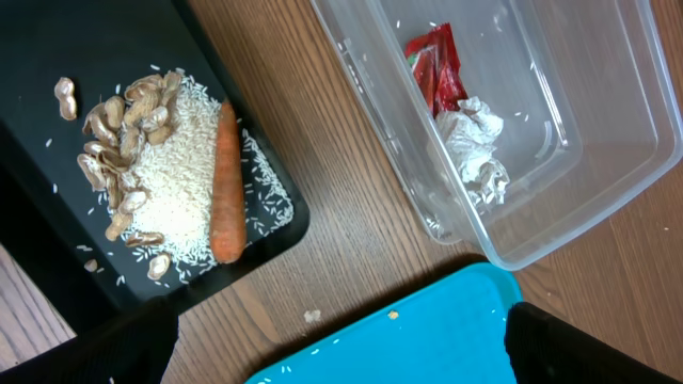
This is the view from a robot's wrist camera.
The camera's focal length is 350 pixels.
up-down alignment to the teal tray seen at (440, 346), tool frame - down 22.5 cm
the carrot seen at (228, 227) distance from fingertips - 18.9 cm
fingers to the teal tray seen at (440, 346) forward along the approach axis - 17.9 cm
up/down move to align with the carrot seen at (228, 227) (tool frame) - down 6.7 cm
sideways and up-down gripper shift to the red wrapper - right 7.3 cm, up 5.3 cm
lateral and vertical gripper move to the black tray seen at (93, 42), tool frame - left 18.5 cm, up 6.1 cm
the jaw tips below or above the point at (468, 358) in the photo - above
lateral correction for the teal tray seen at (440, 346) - right 9.9 cm
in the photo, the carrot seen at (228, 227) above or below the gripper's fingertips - above
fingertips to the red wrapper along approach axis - 24.4 cm
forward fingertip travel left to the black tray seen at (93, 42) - 20.6 cm
